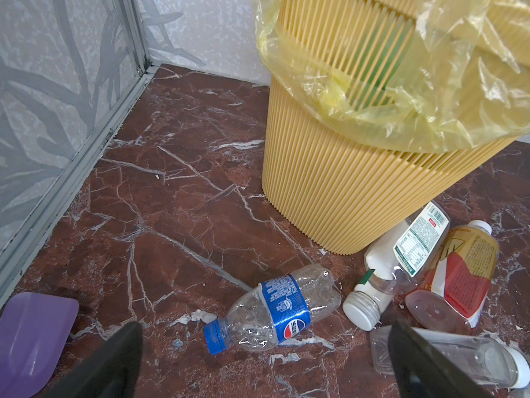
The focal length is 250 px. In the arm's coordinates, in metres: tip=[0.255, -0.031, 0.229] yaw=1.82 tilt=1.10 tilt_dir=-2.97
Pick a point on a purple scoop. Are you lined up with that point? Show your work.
Purple scoop: at (25, 346)
Spot straight below the gripper: (231, 370)
Error right in the picture ≈ -0.212 m
Error up in the picture ≈ 0.019 m
Picture right, in the arm's axes = (cos(yaw), sin(yaw)) = (cos(1.82), sin(1.82)) = (-0.247, 0.969)
Picture up, in the arm's axes = (-sin(yaw), cos(yaw)) = (-0.969, -0.247)
Move = error right × picture right + error up × picture up = -0.212 × (-0.247, 0.969) + 0.019 × (-0.969, -0.247) = (0.034, -0.210) m
Target = tip + move = (0.255, -0.031) + (0.034, -0.210) = (0.289, -0.241) m
Length of the move = √(0.034² + (-0.210)²) = 0.213 m
Lined up (within 0.02 m)? 0.213 ≥ 0.02, so no
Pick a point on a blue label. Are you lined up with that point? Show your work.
Blue label: at (275, 311)
Spot straight below the gripper: (231, 370)
Error right in the picture ≈ 0.043 m
Error up in the picture ≈ 0.048 m
Picture right, in the arm's axes = (cos(yaw), sin(yaw)) = (cos(1.82), sin(1.82)) = (-0.247, 0.969)
Picture up, in the arm's axes = (-sin(yaw), cos(yaw)) = (-0.969, -0.247)
Move = error right × picture right + error up × picture up = 0.043 × (-0.247, 0.969) + 0.048 × (-0.969, -0.247) = (-0.057, 0.030) m
Target = tip + move = (0.255, -0.031) + (-0.057, 0.030) = (0.198, -0.001) m
Length of the move = √((-0.057)² + 0.030²) = 0.064 m
Lined up (within 0.02 m)? 0.064 ≥ 0.02, so no
